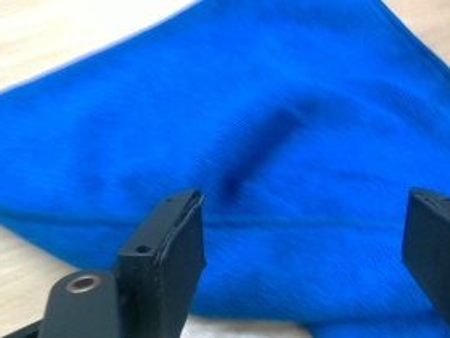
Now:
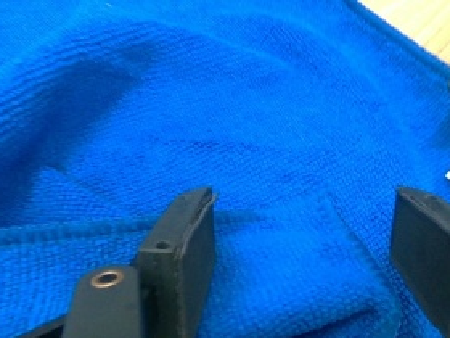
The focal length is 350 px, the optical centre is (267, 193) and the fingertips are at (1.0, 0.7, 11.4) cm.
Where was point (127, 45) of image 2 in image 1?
[302, 102]
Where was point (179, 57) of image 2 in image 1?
[331, 111]
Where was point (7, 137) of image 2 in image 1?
[235, 158]
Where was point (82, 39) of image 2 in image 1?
[279, 95]
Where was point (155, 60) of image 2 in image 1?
[317, 113]
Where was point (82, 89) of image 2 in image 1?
[270, 128]
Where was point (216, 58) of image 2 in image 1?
[355, 113]
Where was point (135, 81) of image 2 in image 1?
[303, 127]
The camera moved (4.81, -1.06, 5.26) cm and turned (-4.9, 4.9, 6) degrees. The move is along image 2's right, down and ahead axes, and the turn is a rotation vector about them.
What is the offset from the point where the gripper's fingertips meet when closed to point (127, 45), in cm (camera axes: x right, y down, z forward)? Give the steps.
Same point in image 1: (302, 102)
Lens distortion: small
Corrected for the turn = (302, 102) rotated by (4.9, -4.9, -6) degrees = (261, 68)
Shift in x = 261 - 127 = 134 px
Pixels from centre = 261 - 267 = -6 px
Depth = (focal length · move right - pixels from centre · move ahead) / shift = (350 · 4.81 - (-6) · 5.26) / 134 = (1683.5 - (-31.56)) / 134 = 1715.06 / 134 = 12.8 cm
Right of the camera = (x - centre x) · depth / focal length = (127 - 267) · 12.8 / 350 = -5.1 cm
Down from the camera = (y - centre y) · depth / focal length = (45 - 193) · 12.8 / 350 = -5.4 cm
Offset = (right, down, depth) - fingertips = (-5.1, -5.4, 12.8) - (1.0, 0.7, 11.4) = (-6.1, -6.1, 1.4) cm
Between the fingers? no
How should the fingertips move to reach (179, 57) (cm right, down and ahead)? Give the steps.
Same point in image 1: (331, 111)
Lens distortion: small
Corrected for the turn = (331, 111) rotated by (4.9, -4.9, -6) degrees = (291, 75)
Shift in x = 291 - 179 = 112 px
Pixels from centre = 291 - 267 = 24 px
Depth = (focal length · move right - pixels from centre · move ahead) / shift = (350 · 4.81 - 24 · 5.26) / 112 = (1683.5 - 126.24) / 112 = 1557.26 / 112 = 13.9 cm
Right of the camera = (x - centre x) · depth / focal length = (179 - 267) · 13.9 / 350 = -3.5 cm
Down from the camera = (y - centre y) · depth / focal length = (57 - 193) · 13.9 / 350 = -5.4 cm
Offset = (right, down, depth) - fingertips = (-3.5, -5.4, 13.9) - (1.0, 0.7, 11.4) = (-4.5, -6.1, 2.5) cm
Between the fingers? no
